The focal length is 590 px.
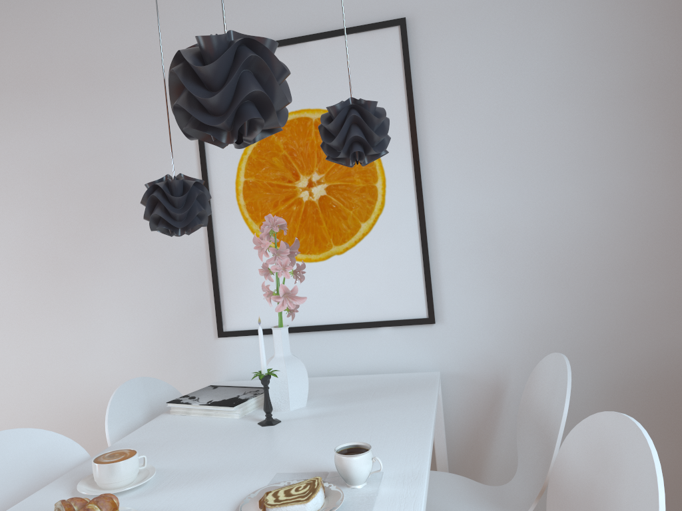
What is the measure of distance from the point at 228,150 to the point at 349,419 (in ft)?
3.61

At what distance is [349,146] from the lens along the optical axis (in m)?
1.36

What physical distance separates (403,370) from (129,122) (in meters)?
1.39

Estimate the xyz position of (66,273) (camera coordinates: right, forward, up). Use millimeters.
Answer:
(-1021, 2352, -99)

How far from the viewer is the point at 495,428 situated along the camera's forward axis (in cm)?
200

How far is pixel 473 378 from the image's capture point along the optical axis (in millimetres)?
2015

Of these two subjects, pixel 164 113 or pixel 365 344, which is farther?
pixel 164 113

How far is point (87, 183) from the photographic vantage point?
2.32 meters

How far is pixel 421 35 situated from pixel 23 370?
6.63 feet

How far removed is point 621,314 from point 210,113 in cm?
144

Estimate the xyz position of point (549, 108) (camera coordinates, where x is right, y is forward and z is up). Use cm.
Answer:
(74, 193, 46)

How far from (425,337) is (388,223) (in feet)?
1.36

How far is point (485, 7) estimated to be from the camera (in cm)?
197

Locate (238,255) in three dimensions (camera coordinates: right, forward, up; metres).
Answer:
(-0.31, 2.18, -0.03)

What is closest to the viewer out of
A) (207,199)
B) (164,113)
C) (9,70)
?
(207,199)

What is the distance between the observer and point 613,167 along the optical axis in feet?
6.23

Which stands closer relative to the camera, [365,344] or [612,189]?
[612,189]

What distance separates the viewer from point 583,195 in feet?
6.30

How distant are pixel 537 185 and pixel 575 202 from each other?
0.44ft

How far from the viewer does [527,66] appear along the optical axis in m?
1.95

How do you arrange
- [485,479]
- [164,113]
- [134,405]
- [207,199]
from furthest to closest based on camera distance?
[164,113], [485,479], [134,405], [207,199]

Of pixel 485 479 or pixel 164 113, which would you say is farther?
pixel 164 113

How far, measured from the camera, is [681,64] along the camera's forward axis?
6.05 ft
